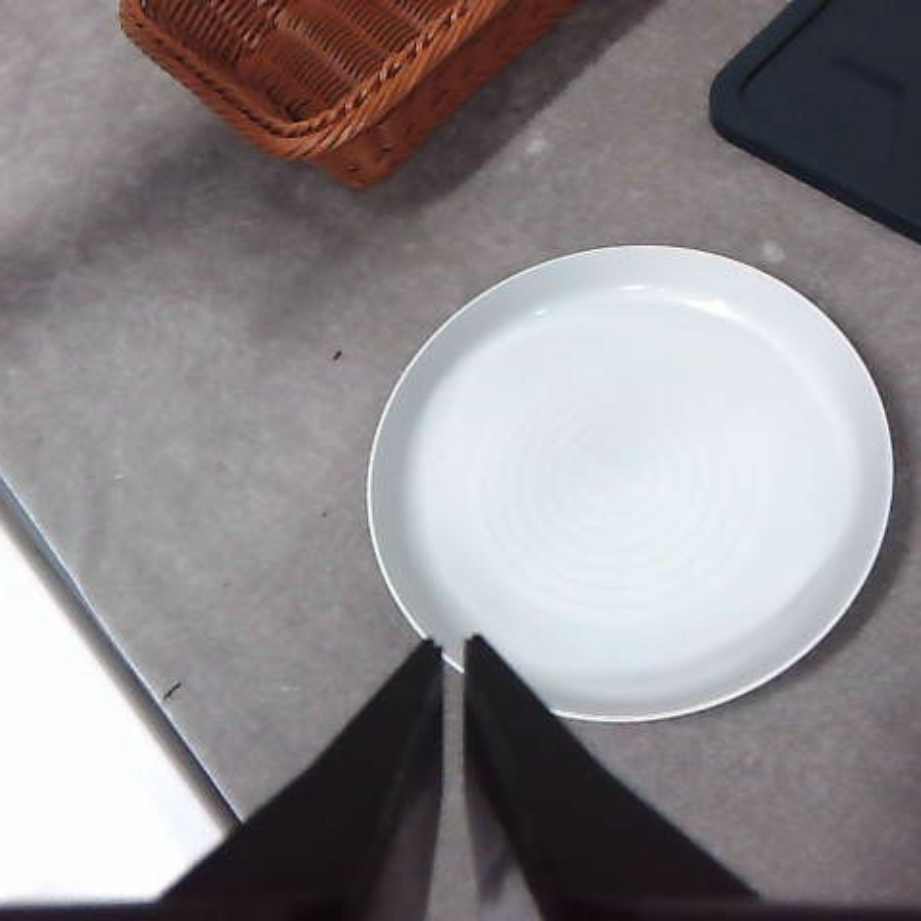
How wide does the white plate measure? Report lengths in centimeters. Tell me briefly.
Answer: About 18.4 centimeters across.
